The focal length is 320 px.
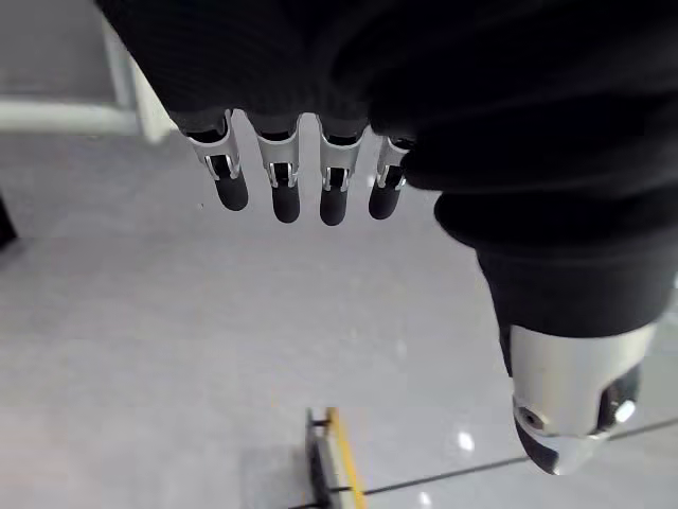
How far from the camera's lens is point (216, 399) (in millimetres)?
653

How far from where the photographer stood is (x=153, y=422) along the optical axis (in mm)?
596

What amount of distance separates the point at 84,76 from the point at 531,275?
57.07 inches

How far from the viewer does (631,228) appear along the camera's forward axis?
0.079 meters

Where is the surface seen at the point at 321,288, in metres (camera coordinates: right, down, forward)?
(-0.079, 0.078, 1.027)

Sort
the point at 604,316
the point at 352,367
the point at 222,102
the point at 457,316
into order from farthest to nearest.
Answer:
the point at 457,316 > the point at 352,367 > the point at 604,316 > the point at 222,102

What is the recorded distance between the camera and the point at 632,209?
78 millimetres

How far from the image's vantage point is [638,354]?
117 mm

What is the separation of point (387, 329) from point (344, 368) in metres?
0.187

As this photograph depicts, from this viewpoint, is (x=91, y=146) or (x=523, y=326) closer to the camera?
(x=523, y=326)

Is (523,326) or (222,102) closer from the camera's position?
(222,102)

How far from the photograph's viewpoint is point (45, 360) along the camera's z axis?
68.9 cm

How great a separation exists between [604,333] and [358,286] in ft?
3.099

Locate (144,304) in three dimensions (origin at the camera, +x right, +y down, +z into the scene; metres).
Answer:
(-0.554, 0.110, 0.885)

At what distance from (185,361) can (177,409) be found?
0.128 meters

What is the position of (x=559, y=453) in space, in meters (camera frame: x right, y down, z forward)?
(0.102, 0.089, 0.151)

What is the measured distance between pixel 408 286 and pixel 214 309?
0.599 meters

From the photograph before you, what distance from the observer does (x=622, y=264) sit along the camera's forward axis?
9.1 centimetres

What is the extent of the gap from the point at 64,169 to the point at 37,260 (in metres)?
0.368

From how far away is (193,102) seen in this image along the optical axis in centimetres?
6.8

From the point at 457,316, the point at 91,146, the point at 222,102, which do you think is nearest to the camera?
the point at 222,102

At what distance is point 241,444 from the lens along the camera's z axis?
57.6 cm

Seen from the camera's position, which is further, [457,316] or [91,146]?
[91,146]
